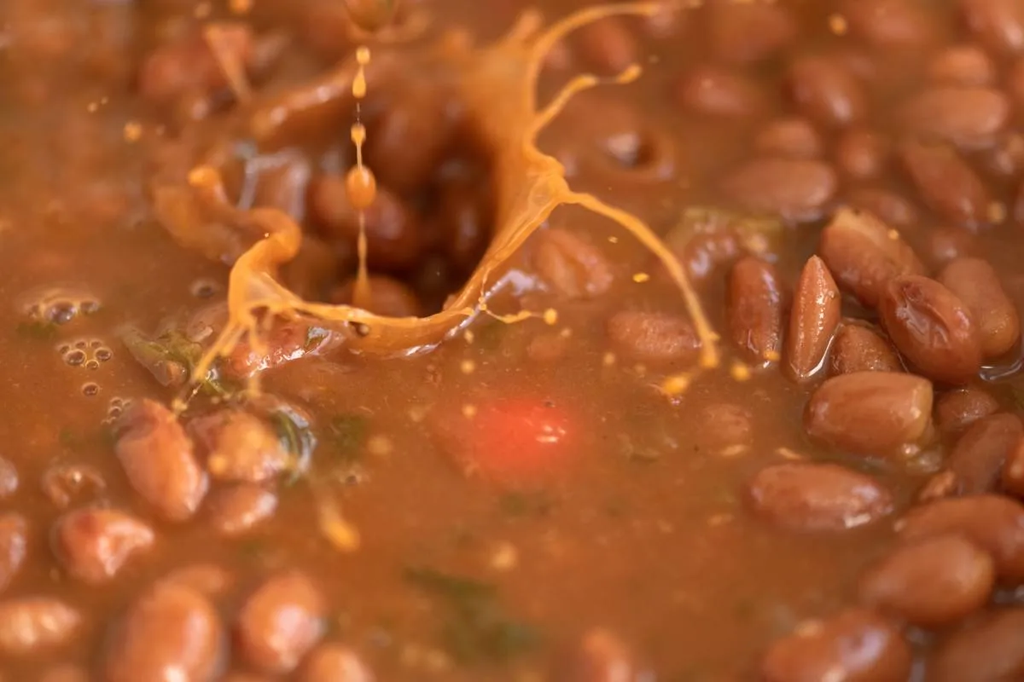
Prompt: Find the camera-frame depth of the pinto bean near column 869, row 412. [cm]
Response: 20.2 centimeters.

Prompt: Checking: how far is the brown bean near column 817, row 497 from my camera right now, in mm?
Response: 197 millimeters.

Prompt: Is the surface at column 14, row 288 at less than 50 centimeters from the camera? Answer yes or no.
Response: Yes.

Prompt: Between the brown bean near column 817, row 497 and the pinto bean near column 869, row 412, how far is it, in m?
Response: 0.011 meters.

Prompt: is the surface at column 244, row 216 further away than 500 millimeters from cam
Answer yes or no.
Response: No.

